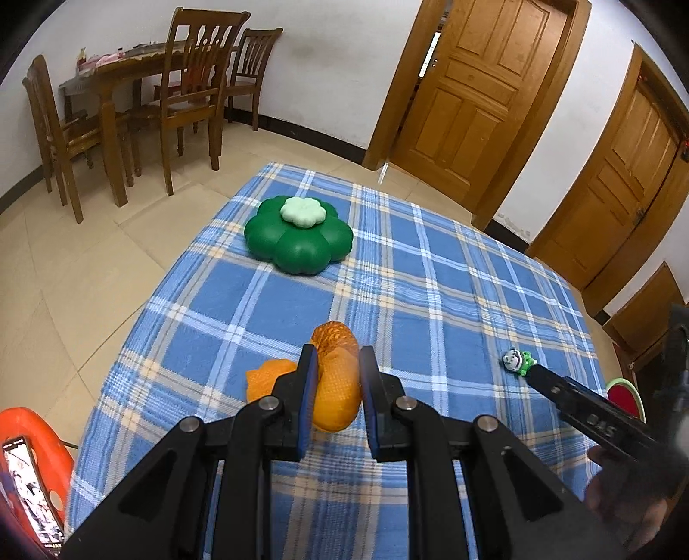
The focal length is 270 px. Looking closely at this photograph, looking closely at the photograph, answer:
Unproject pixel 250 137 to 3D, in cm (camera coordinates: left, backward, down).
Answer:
(70.0, -173.6, -113.7)

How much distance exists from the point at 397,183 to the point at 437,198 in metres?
0.31

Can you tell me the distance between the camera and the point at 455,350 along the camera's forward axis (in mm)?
209

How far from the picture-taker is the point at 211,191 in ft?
3.94

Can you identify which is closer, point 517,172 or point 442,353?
point 442,353

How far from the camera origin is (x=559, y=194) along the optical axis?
3.960 feet

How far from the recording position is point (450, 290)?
0.26m

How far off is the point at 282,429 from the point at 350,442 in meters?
0.10

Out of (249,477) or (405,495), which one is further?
(405,495)

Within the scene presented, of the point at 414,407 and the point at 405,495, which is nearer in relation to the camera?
the point at 414,407

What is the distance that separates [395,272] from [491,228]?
1.72 m

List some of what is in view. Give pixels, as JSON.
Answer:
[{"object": "orange net bag", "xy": [337, 387]}]

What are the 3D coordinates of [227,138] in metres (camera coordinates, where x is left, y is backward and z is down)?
(0.867, -1.661, -1.114)

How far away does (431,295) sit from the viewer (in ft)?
0.80

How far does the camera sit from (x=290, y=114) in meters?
1.74

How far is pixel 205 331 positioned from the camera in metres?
0.16

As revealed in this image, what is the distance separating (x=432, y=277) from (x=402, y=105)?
179.3 cm

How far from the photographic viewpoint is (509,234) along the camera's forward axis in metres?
1.56
